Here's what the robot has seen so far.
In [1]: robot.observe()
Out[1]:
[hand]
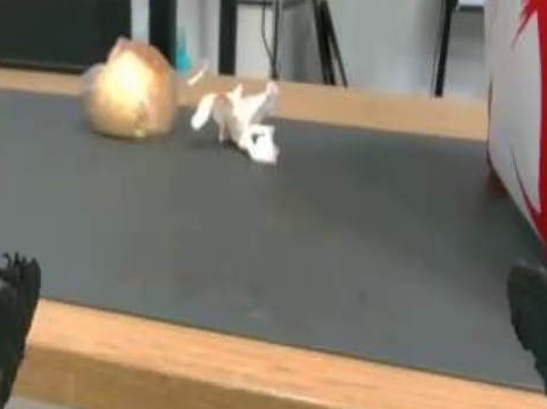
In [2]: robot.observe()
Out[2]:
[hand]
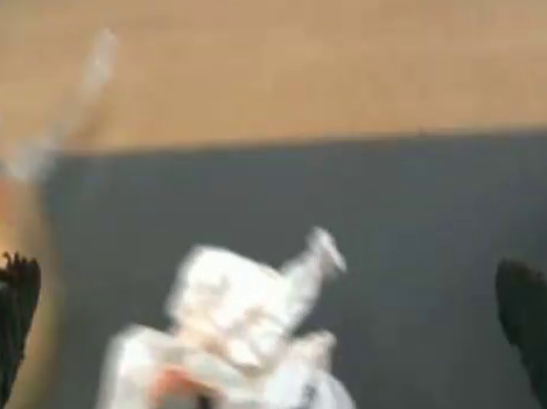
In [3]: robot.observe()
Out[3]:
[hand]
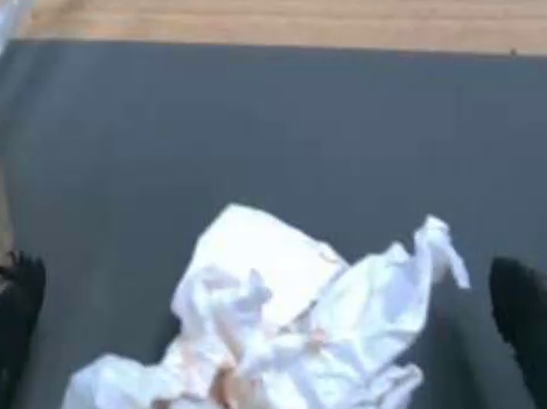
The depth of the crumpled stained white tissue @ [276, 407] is 10 centimetres.
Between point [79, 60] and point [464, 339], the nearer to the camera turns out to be point [464, 339].
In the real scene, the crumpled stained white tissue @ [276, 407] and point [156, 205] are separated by 8 centimetres, point to point.
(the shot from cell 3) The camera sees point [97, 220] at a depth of 16 centimetres.
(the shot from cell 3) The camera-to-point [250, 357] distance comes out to 10 centimetres.
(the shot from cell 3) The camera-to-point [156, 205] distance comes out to 16 centimetres.
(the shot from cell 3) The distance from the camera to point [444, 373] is 13 centimetres.
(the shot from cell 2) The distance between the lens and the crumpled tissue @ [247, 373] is 16 centimetres.
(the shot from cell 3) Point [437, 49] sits 21 centimetres from the camera.
